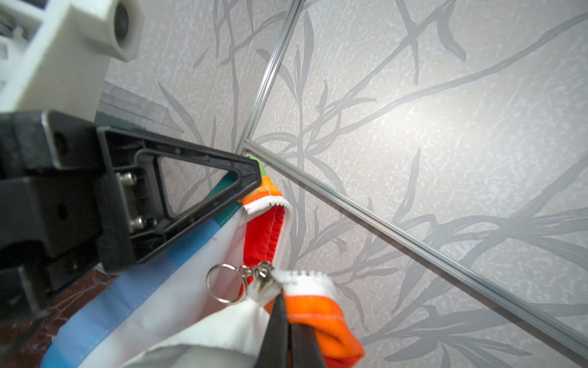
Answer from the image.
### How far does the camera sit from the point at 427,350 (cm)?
~50.2 cm.

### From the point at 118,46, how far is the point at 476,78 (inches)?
~26.5 in.

